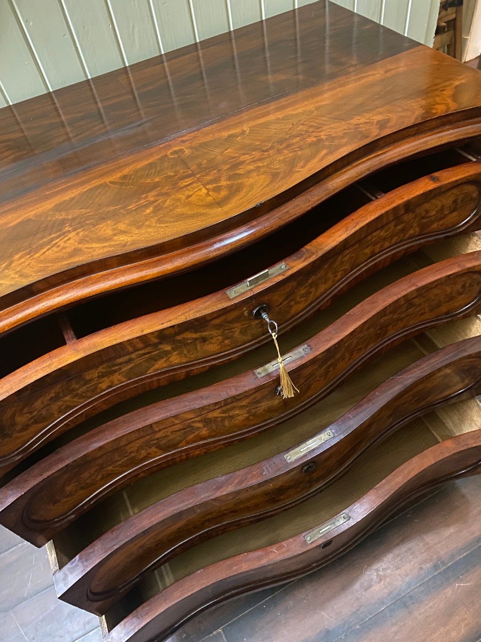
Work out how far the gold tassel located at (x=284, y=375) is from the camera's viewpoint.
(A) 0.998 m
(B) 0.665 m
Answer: (A) 0.998 m
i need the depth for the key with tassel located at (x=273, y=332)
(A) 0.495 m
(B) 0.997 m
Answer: (B) 0.997 m
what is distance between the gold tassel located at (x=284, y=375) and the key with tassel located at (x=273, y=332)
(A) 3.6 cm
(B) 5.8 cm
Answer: (B) 5.8 cm
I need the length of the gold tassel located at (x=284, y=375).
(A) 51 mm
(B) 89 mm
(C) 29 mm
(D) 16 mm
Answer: (B) 89 mm
